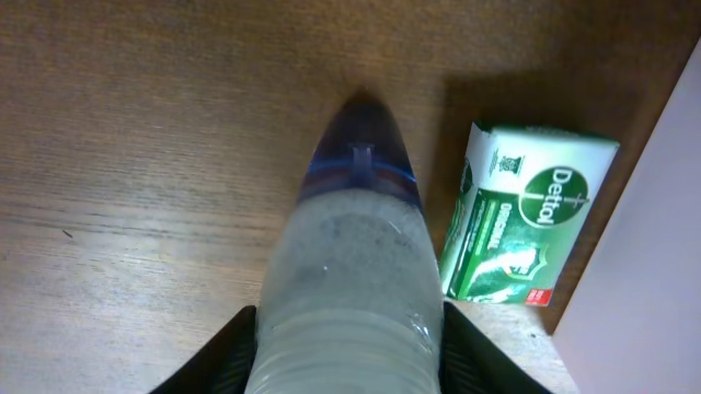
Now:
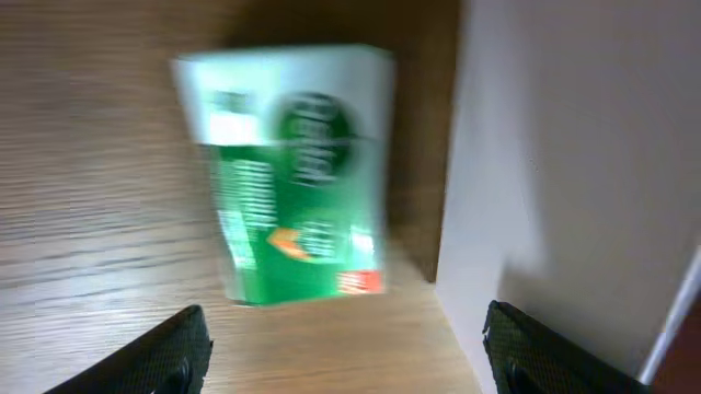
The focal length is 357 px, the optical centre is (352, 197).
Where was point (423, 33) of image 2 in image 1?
[632, 130]
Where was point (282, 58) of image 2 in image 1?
[563, 143]
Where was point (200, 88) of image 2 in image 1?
[496, 152]
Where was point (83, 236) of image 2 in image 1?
hidden
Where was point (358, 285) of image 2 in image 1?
[534, 298]
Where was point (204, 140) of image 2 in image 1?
[483, 183]
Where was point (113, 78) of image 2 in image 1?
[403, 116]
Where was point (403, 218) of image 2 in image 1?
hidden
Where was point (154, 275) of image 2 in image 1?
hidden
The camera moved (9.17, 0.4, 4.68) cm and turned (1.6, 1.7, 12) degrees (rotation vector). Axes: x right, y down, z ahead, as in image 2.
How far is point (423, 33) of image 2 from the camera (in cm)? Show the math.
Same point in image 1: (632, 130)
Lens distortion: small
With the camera's turn undone = (632, 130) rotated by (-1.6, -1.7, -12) degrees = (595, 88)
Shift in x = 595 - 423 = 172 px
Pixels from centre = 595 - 352 = 243 px
Depth = (focal length * move right - pixels from centre * move ahead) / shift = (357 * 9.17 - 243 * 4.68) / 172 = (3273.69 - 1137.24) / 172 = 2136.45 / 172 = 12.4 cm
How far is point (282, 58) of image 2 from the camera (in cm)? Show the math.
Same point in image 1: (563, 143)
Lens distortion: small
With the camera's turn undone = (563, 143) rotated by (-1.6, -1.7, -12) degrees = (534, 113)
Shift in x = 534 - 282 = 252 px
Pixels from centre = 534 - 352 = 182 px
Depth = (focal length * move right - pixels from centre * move ahead) / shift = (357 * 9.17 - 182 * 4.68) / 252 = (3273.69 - 851.76) / 252 = 2421.93 / 252 = 9.6 cm
